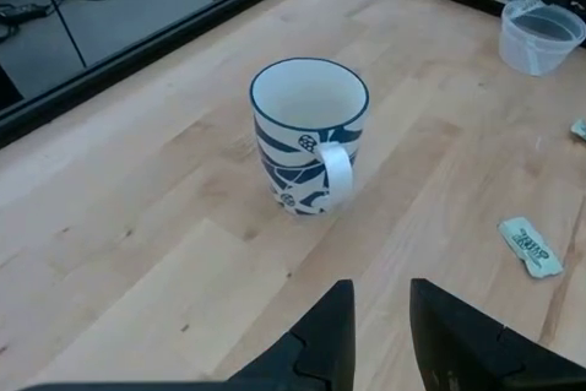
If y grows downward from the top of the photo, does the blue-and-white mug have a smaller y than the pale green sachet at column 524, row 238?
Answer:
yes
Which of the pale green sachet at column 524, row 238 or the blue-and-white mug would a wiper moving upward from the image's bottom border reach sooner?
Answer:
the pale green sachet
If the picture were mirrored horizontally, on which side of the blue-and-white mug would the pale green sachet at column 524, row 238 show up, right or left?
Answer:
left
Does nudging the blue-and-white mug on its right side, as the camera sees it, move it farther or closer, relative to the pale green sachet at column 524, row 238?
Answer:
farther
